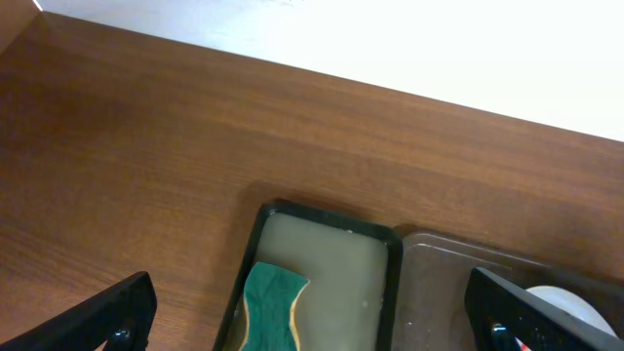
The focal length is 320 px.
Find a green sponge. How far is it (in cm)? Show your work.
Location: (274, 286)
Edges: (243, 305), (294, 312)
Size in pixels = √((294 − 243)² + (312 − 305)²) = 51 px
True size ≈ 5.9 cm
Distance from the camera = focal length × true size / size in pixels = 320 × 5.9 / 51 = 37.0 cm
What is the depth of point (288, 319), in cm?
35.4
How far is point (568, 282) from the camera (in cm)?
43.6
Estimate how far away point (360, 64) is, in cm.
54.2
